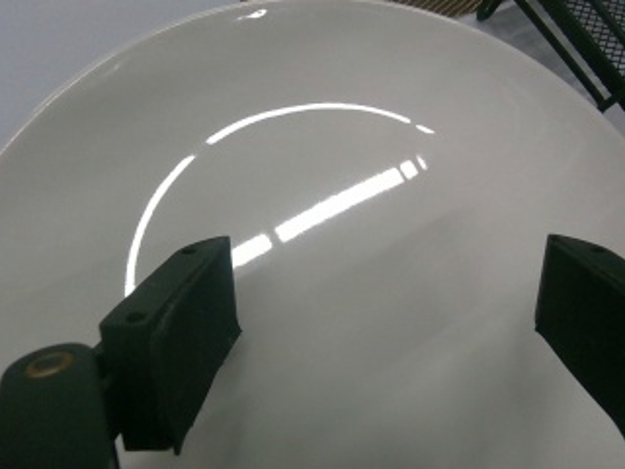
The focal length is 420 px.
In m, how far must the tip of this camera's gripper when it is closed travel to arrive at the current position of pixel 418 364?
0.037

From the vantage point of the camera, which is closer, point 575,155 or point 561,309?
point 561,309

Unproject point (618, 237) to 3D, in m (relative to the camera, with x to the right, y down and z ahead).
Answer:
(0.099, 0.001, 0.129)

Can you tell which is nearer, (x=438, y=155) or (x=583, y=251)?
(x=583, y=251)

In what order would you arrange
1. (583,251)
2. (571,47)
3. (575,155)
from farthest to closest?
(571,47)
(575,155)
(583,251)

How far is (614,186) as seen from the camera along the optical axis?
0.131 metres

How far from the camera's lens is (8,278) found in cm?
10.9

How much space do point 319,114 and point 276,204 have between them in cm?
3.5

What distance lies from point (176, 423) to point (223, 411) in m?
0.048

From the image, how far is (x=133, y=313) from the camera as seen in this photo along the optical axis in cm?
6.7

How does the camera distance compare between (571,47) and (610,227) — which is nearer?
(610,227)

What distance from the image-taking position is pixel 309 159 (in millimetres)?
140

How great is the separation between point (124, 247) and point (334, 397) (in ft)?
0.241

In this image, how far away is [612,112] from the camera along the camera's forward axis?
165 mm

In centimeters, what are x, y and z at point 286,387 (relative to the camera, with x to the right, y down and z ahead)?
(-0.7, 4.3, 11.8)

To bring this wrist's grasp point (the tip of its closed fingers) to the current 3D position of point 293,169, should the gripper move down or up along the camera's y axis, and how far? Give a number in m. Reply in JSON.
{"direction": "up", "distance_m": 0.028}

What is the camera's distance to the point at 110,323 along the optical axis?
0.214 ft

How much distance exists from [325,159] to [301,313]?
2.02 inches

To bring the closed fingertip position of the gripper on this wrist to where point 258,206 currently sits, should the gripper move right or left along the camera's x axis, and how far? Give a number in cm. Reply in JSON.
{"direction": "left", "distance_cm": 3.6}

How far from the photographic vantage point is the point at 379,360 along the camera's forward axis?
0.123 m

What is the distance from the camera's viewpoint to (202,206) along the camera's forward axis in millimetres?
132

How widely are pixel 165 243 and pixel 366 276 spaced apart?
61mm

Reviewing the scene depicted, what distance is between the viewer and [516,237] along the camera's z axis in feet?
0.452

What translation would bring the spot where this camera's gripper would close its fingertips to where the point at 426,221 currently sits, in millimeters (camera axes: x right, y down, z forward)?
(19, -11, 27)

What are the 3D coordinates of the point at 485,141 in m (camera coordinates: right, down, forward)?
(0.060, -0.032, 0.142)

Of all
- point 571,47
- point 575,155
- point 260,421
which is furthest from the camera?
point 571,47

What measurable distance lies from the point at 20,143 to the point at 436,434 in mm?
136
